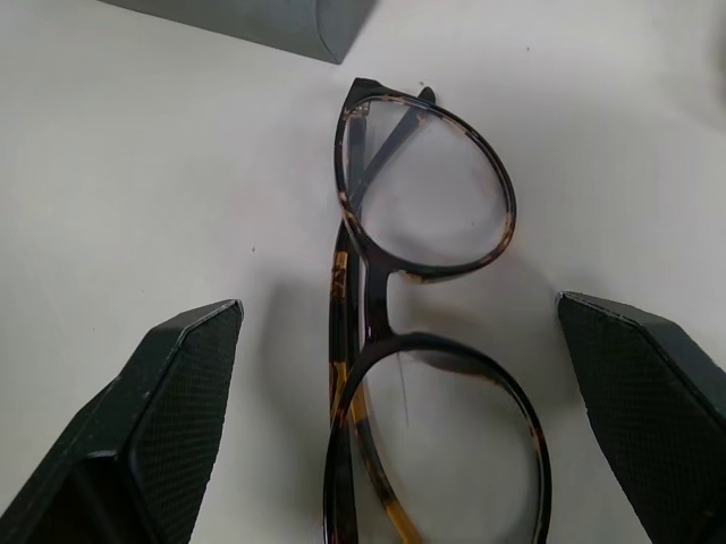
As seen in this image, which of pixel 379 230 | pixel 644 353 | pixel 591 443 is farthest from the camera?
pixel 379 230

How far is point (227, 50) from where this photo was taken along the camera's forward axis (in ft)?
0.502

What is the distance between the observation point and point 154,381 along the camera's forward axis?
6.3cm

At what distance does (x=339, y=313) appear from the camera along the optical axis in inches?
4.47

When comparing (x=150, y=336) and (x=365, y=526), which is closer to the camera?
(x=150, y=336)

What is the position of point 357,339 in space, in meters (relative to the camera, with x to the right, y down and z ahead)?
(0.001, 0.017, 0.112)

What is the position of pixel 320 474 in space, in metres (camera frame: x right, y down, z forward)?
(-0.008, 0.046, 0.102)

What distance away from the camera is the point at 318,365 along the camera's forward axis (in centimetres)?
11.1

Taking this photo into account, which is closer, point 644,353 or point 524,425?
point 644,353

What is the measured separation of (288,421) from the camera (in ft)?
0.351

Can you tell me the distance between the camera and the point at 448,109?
12.7 cm

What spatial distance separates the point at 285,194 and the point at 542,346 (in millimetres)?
79

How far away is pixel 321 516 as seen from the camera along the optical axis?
0.324ft

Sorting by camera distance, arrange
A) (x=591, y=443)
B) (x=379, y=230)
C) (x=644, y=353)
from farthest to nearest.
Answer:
(x=379, y=230), (x=591, y=443), (x=644, y=353)

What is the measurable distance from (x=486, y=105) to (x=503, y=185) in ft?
0.086

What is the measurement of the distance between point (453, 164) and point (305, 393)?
0.071m

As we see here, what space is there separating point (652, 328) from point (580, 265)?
0.122ft

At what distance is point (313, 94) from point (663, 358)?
0.115 m

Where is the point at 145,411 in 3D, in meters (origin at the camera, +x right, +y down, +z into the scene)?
(-0.028, 0.019, 0.060)

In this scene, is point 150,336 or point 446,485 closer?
point 150,336

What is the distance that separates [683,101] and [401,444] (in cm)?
11.7

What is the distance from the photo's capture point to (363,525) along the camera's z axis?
98 mm

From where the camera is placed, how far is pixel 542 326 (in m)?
0.104
